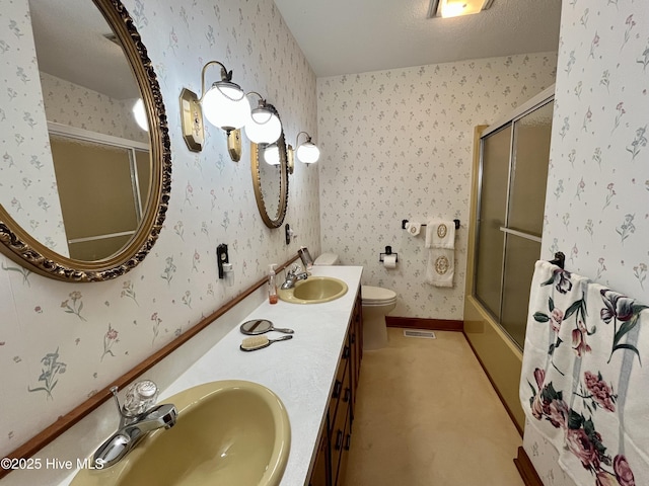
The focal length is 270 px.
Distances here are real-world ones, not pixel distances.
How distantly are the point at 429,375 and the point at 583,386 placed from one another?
4.61 feet

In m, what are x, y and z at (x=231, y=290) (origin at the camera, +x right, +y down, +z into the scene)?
(-0.42, 0.21, 1.22)

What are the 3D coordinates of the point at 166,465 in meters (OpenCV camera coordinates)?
(-0.38, 0.54, 0.66)

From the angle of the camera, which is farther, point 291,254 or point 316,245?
point 316,245

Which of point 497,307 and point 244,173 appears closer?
point 244,173

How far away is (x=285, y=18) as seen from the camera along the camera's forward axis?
180 centimetres

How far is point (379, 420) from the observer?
1683 millimetres

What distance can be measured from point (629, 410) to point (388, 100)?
8.37 feet

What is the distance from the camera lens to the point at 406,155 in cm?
258

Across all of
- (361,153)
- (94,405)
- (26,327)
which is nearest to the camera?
(26,327)

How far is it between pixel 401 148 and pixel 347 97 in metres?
0.71

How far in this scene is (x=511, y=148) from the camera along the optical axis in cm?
183

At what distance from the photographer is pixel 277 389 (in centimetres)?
80

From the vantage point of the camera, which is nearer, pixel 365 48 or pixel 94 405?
pixel 94 405

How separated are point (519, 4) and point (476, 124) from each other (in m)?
0.85

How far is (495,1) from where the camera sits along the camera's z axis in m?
1.64

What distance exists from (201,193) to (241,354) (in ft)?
2.03

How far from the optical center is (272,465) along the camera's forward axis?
56 cm

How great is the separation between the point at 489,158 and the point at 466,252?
86 cm

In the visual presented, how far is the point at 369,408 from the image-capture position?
5.84ft

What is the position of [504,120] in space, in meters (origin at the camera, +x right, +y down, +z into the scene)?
(1.24, -0.84, 1.88)

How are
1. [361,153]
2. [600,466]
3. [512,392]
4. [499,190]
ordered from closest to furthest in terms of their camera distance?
[600,466], [512,392], [499,190], [361,153]

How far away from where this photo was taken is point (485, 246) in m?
2.32
